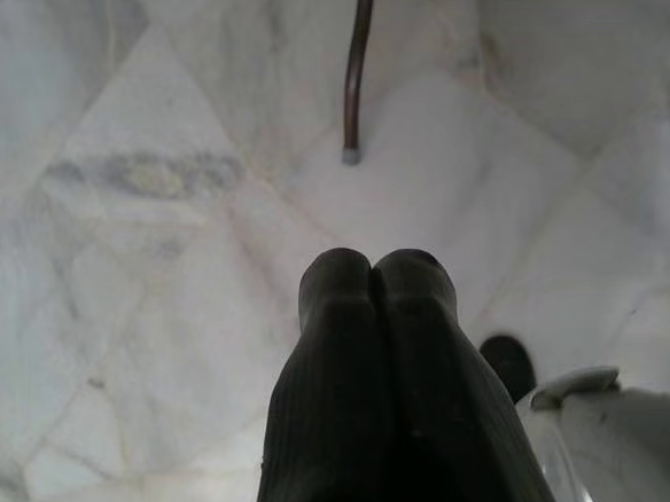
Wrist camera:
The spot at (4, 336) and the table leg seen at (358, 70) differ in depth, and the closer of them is the table leg seen at (358, 70).
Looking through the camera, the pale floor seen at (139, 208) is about 30.1 inches away.
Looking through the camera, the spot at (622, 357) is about 22.6 inches away.
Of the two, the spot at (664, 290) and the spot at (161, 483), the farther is the spot at (161, 483).
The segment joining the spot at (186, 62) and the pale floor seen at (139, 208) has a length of 9.8 inches.
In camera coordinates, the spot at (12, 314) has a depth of 32.2 inches.
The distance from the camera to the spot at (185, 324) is 28.5 inches.
